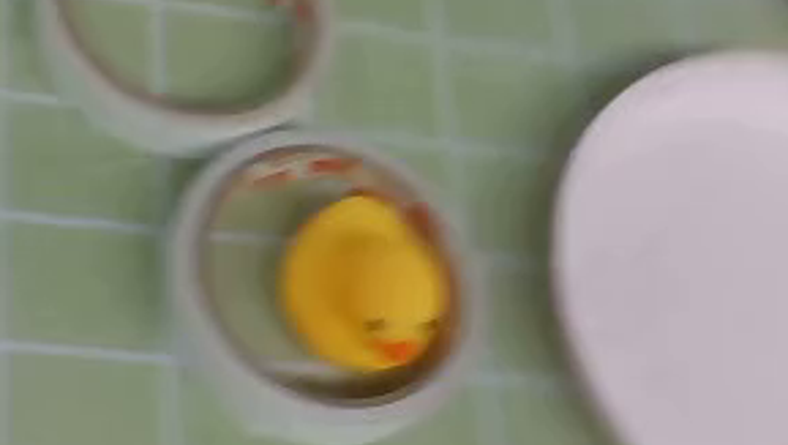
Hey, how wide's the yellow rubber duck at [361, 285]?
Maybe 2.0 inches.

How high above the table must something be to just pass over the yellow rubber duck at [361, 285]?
It reaches 1.2 inches.

